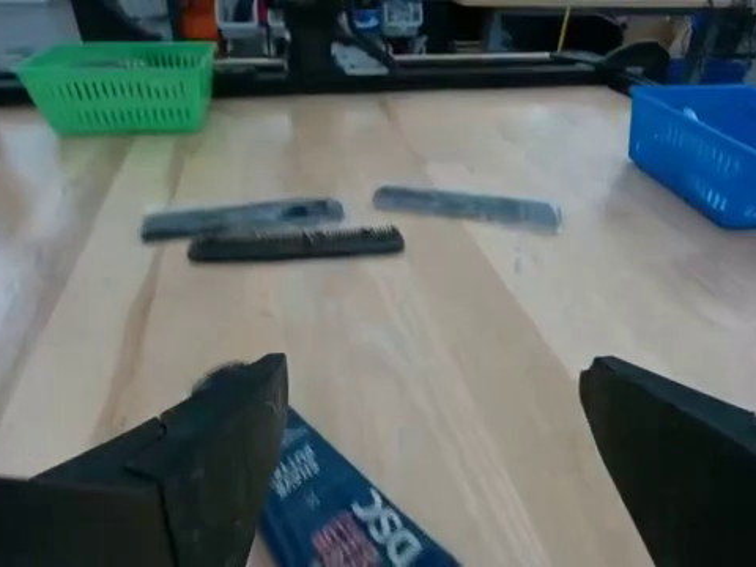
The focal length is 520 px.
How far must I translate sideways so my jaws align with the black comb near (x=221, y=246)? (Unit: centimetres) Left 10.5 cm
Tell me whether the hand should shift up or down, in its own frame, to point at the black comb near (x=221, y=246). Down
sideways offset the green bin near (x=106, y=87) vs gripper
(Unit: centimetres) Left 24.4 cm
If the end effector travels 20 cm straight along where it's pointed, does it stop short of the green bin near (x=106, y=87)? Yes
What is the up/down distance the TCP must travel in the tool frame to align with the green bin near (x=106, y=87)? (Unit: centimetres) Up 6.3 cm
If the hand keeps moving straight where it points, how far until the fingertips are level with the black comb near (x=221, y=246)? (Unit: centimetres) 19.6 cm
